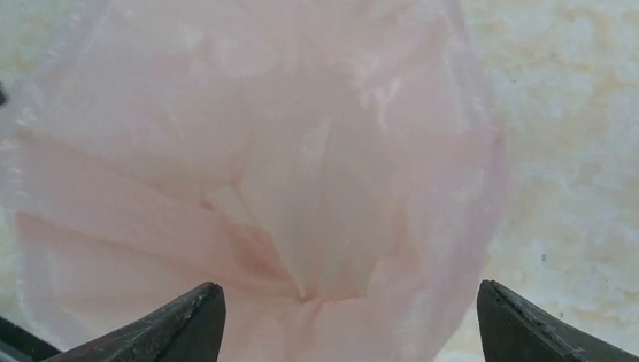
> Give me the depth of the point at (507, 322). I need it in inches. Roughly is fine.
approximately 5 in
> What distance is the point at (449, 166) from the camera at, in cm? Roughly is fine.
approximately 22 cm
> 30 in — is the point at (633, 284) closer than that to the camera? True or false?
true
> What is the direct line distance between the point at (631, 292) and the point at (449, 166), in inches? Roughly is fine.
approximately 13 in
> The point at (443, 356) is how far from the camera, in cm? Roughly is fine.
approximately 46 cm
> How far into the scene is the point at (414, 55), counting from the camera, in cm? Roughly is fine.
approximately 24 cm
